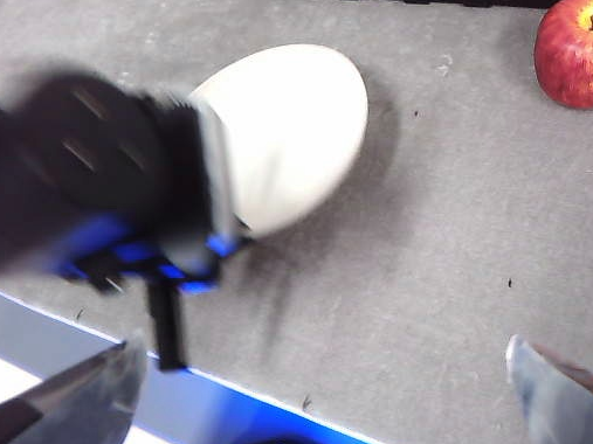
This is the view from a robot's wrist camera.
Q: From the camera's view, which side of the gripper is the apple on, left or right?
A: right
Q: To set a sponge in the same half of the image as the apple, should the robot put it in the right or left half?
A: right
